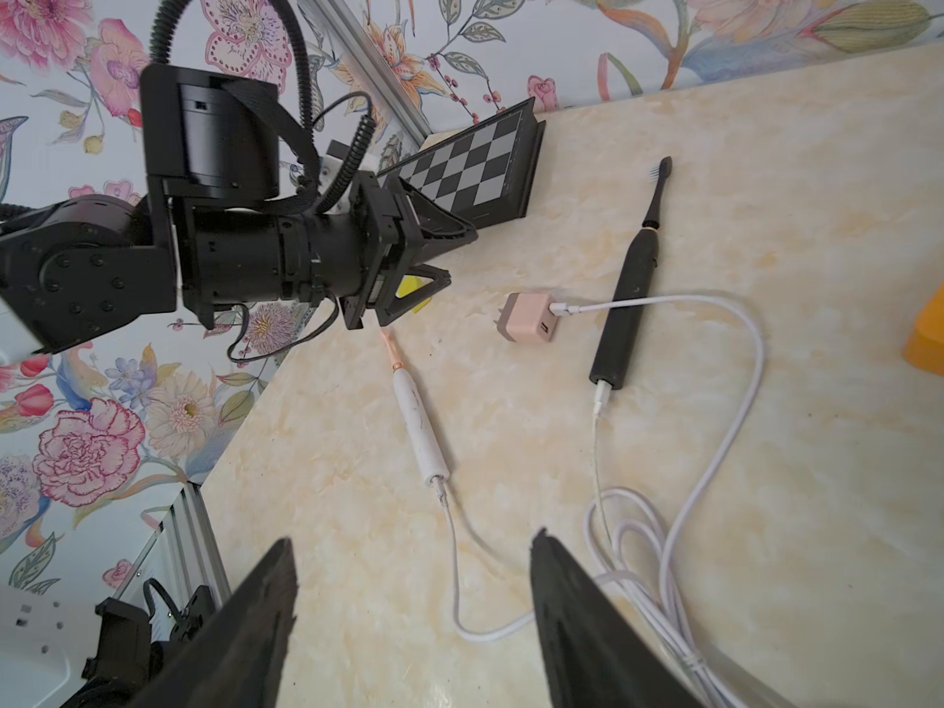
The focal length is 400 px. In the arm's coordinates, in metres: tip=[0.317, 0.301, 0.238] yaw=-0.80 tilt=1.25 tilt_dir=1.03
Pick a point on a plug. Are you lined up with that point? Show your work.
Plug: pixel (528, 320)
Going straight down, the gripper lands at: (644, 646)
Error right in the picture ≈ -0.015 m
Error up in the picture ≈ 0.223 m
Picture right, in the arm's axes = (cos(yaw), sin(yaw)) = (cos(-0.80), sin(-0.80)) = (0.697, -0.717)
Picture up, in the arm's axes = (-sin(yaw), cos(yaw)) = (0.717, 0.697)
Move = error right × picture right + error up × picture up = -0.015 × (0.697, -0.717) + 0.223 × (0.717, 0.697) = (0.149, 0.166) m
New position = tip + move = (0.317, 0.301) + (0.149, 0.166) = (0.466, 0.467) m
Distance to move = √(0.149² + 0.166²) = 0.223 m
Lined up (within 0.02 m)? 0.223 ≥ 0.02, so no
